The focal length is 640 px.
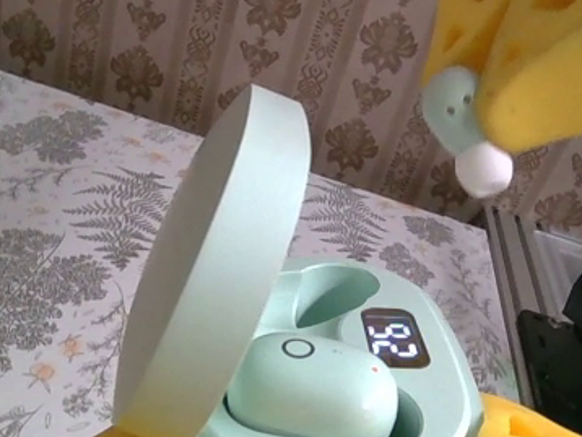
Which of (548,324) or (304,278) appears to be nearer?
(304,278)

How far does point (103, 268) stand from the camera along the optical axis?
1.701ft

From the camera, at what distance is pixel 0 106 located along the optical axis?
0.681 metres

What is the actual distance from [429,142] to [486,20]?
0.661 meters

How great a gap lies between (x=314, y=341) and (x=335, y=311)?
0.028 meters

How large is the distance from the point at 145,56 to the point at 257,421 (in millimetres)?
760

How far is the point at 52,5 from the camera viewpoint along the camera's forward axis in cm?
76.8

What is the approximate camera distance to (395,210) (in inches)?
28.76

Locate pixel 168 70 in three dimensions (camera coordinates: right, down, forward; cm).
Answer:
(-15.1, -18.3, 78.5)

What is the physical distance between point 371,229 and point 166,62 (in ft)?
1.081

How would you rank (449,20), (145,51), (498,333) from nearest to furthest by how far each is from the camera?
1. (449,20)
2. (498,333)
3. (145,51)

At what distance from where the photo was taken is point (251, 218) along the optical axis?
6.3cm

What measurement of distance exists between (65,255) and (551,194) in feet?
1.895

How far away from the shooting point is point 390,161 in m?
0.795

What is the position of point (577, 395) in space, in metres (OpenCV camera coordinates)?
(0.235, 0.145, 0.510)

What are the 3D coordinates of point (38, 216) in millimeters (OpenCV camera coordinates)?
(-217, -2, 551)

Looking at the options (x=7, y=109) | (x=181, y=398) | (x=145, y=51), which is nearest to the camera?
(x=181, y=398)

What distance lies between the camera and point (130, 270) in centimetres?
52.5

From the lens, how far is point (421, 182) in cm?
80.2

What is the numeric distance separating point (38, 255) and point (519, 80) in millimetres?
466

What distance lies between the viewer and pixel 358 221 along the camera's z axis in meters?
0.686

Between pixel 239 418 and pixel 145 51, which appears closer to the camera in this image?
pixel 239 418

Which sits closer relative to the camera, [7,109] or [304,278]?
[304,278]
